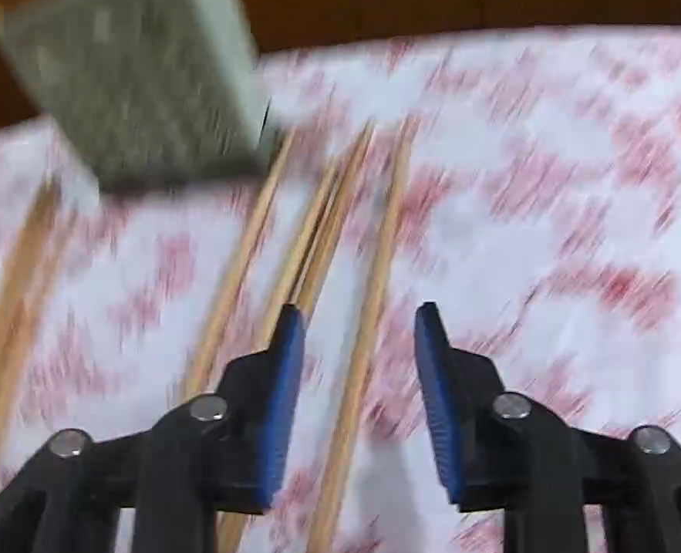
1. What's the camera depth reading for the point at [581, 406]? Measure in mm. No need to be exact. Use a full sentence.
The camera is separated from the point at [581, 406] by 156 mm.
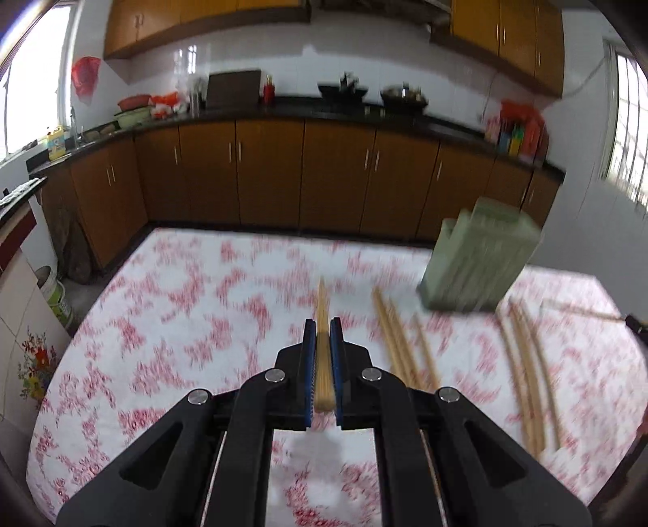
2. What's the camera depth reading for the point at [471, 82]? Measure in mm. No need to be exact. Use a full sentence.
The camera is separated from the point at [471, 82] by 1299 mm.
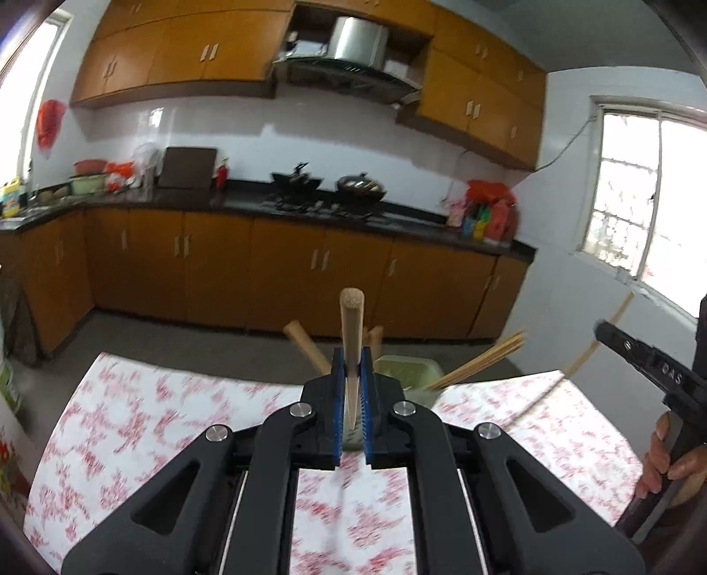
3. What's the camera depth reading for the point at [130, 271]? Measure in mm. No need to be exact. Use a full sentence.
The camera is separated from the point at [130, 271] by 1184 mm.
